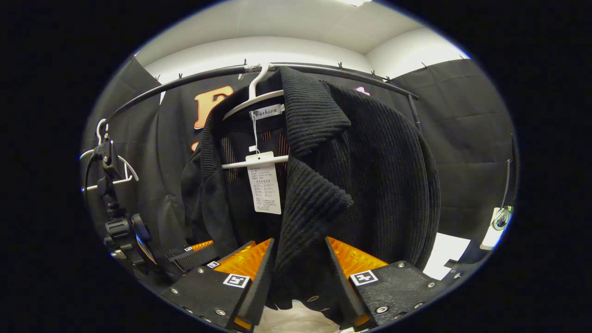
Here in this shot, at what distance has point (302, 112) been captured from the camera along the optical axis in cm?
9.9

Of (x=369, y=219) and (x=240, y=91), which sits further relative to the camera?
(x=240, y=91)

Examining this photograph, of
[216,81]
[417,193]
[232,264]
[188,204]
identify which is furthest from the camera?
[216,81]

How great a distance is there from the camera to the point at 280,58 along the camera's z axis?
1325 mm

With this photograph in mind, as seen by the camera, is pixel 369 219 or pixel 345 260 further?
pixel 369 219

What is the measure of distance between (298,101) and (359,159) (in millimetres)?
88

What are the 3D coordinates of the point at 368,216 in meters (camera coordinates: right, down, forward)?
(0.076, 0.056, 0.137)

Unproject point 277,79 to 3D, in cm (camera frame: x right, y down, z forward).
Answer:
(-2.8, -14.6, 17.3)

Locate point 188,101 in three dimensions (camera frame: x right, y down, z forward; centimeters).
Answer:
(-80.0, -58.0, 75.6)

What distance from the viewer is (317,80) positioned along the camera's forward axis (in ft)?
0.407

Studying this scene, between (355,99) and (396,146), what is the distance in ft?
0.221

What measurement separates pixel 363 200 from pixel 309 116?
109 millimetres

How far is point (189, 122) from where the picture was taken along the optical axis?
0.782 m

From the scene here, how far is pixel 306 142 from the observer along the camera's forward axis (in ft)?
0.307

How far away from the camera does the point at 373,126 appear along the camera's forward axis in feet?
0.406

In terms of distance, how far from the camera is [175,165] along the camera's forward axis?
730 millimetres

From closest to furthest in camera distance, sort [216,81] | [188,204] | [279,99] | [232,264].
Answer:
1. [232,264]
2. [279,99]
3. [188,204]
4. [216,81]

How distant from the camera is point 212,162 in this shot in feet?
0.628

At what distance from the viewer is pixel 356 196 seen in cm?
14.4

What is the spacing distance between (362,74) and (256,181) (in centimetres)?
173.9

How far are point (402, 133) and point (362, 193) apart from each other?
79 millimetres

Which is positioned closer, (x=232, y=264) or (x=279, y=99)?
(x=232, y=264)

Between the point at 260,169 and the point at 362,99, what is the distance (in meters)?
0.164
